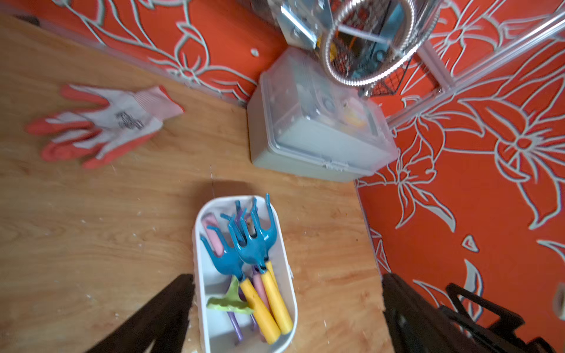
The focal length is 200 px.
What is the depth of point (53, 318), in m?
0.24
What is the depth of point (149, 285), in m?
0.30
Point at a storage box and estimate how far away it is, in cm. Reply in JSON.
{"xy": [320, 134], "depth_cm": 43.8}
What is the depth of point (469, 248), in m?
0.56
